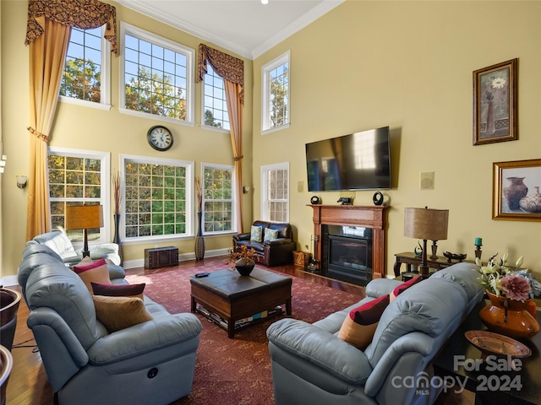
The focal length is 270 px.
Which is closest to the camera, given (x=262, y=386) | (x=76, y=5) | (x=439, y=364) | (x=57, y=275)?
(x=439, y=364)

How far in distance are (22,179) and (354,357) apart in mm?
5607

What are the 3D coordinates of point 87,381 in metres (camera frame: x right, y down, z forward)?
(-1.02, 1.00, 1.53)

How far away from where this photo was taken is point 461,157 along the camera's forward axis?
12.9 ft

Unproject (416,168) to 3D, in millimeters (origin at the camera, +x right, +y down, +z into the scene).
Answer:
(2364, -555, 4438)

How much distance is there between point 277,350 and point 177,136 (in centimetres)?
575

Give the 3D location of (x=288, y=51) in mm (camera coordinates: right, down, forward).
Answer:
(444, -3689, 6691)

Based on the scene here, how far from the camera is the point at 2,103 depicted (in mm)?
4426

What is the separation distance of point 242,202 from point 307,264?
2.55 meters

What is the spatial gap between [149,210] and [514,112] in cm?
649

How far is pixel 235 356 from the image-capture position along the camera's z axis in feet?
8.04

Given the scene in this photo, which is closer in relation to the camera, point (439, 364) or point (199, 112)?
point (439, 364)

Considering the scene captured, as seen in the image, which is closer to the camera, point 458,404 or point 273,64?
point 458,404

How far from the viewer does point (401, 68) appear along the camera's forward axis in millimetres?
4613

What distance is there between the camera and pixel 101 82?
543 centimetres

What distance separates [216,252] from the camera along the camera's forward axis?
6.95 m

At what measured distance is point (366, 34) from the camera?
512 centimetres

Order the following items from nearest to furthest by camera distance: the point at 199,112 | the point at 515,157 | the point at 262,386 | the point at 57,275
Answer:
1. the point at 57,275
2. the point at 262,386
3. the point at 515,157
4. the point at 199,112

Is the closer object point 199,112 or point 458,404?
point 458,404

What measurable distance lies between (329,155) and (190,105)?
357cm

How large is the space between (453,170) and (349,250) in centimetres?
226

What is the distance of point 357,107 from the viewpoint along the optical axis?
5.28 meters

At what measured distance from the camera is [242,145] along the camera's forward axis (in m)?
7.51
